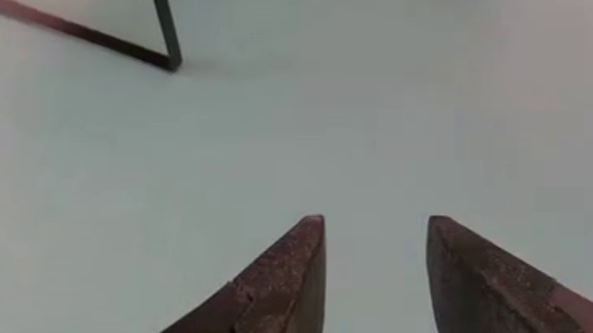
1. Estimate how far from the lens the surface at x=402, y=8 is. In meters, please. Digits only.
0.368
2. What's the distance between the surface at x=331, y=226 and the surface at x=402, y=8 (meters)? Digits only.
0.179
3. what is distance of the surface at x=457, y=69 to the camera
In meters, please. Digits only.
0.341
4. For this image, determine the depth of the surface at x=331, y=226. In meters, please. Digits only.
0.282
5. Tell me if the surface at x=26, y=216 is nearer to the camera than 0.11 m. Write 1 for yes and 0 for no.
0
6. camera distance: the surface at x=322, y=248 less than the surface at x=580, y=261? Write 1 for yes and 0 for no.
1
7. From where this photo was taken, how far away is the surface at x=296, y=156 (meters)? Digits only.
0.302
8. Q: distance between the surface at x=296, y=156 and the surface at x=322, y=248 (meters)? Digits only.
0.209
